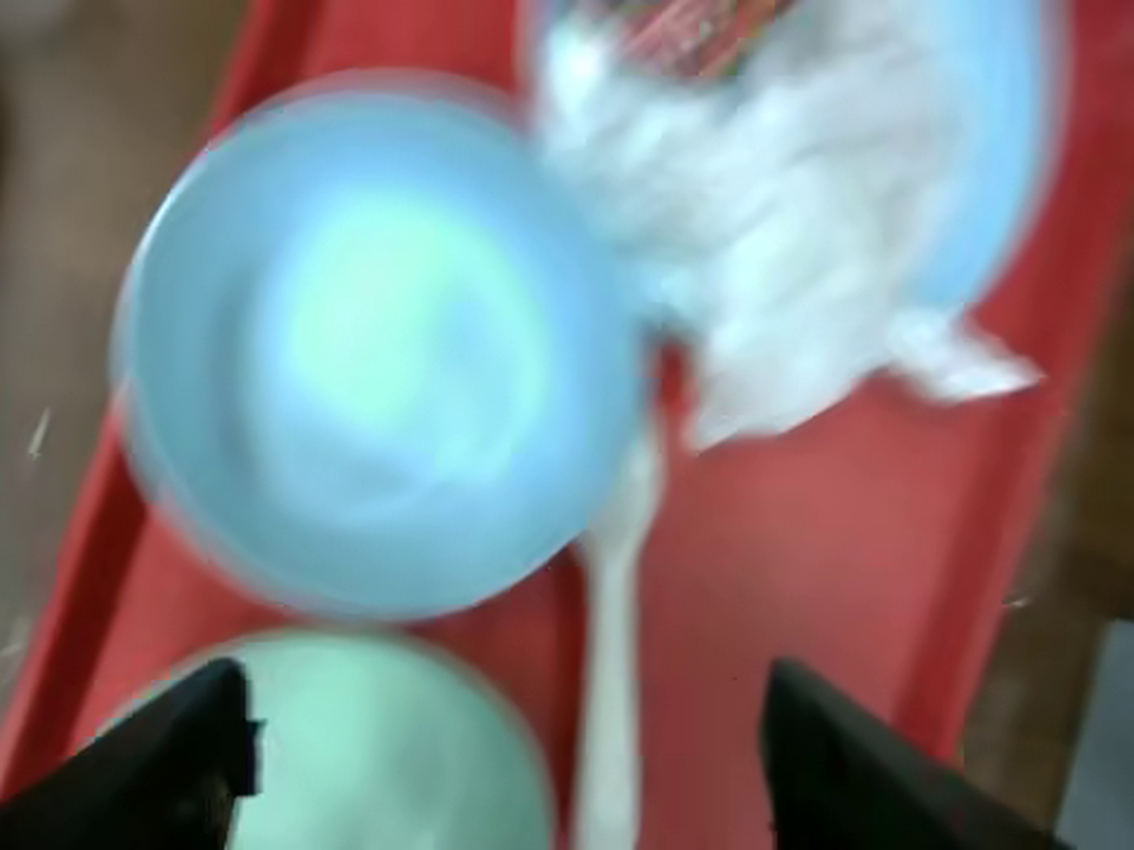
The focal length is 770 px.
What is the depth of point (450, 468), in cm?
22.6
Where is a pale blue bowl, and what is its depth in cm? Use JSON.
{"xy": [374, 343], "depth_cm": 21.8}
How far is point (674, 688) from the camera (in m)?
0.260
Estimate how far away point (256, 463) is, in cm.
21.1
